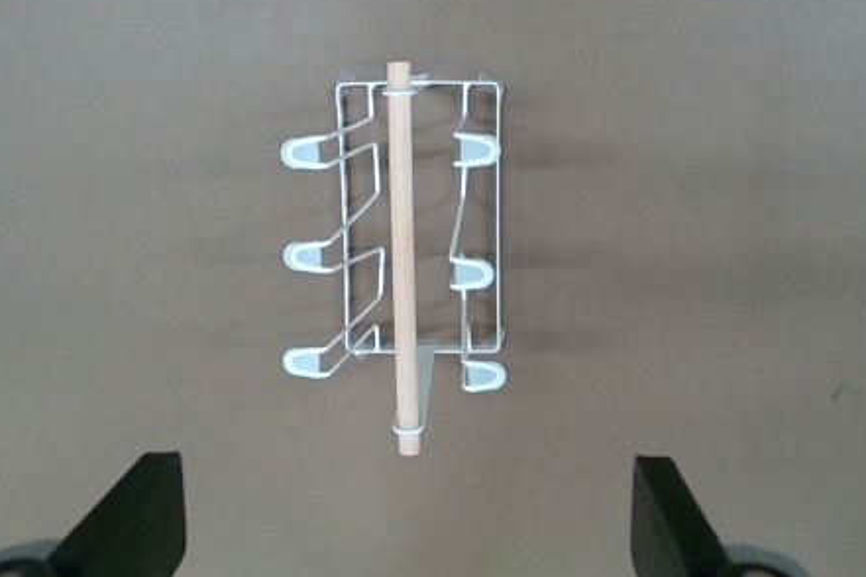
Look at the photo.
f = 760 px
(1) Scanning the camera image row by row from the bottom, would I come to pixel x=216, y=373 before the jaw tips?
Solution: No.
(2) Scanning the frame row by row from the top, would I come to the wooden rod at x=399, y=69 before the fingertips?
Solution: Yes.
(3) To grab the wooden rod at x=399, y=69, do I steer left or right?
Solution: For the wooden rod at x=399, y=69, it's left.
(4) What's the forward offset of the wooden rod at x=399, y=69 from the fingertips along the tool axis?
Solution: About 29.4 cm along the axis.
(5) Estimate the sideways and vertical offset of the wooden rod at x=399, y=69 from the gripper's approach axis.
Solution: Shift 2.3 cm to the left and 12.2 cm up.
